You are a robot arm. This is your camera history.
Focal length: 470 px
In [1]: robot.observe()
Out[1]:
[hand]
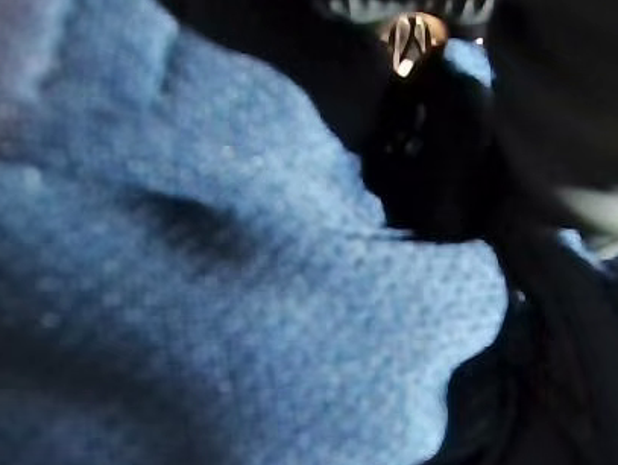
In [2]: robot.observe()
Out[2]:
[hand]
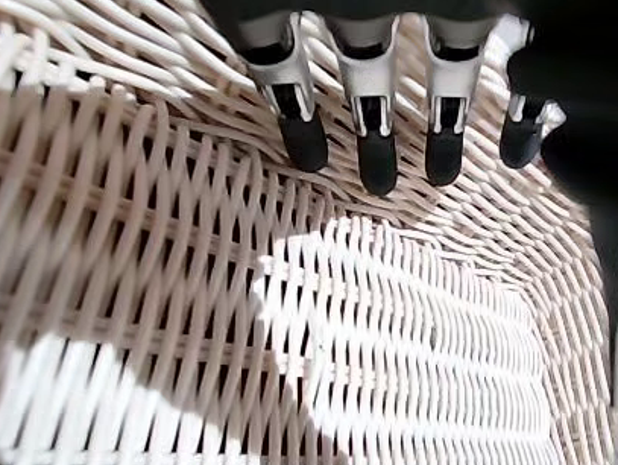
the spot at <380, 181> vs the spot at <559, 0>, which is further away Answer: The spot at <380, 181> is farther.
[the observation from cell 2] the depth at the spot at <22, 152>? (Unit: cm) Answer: It's about 12.3 cm away.
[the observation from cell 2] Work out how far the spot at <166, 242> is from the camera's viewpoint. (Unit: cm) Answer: 13.7 cm or so.
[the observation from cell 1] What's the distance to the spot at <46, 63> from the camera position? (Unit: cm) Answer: Roughly 7.7 cm.
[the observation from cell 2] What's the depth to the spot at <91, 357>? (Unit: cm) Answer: The spot at <91, 357> sits about 11.6 cm away.
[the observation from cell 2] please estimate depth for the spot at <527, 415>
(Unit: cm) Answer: Estimated at 20.8 cm.
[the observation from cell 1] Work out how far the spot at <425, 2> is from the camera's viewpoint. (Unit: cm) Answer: It's roughly 7.9 cm from the lens.
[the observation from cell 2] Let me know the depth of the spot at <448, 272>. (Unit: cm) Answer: Depth: 21.1 cm.
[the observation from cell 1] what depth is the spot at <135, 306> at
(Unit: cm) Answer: About 6.9 cm.
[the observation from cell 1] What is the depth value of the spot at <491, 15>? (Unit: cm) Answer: Close to 7.1 cm.
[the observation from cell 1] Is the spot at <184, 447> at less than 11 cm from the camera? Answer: yes
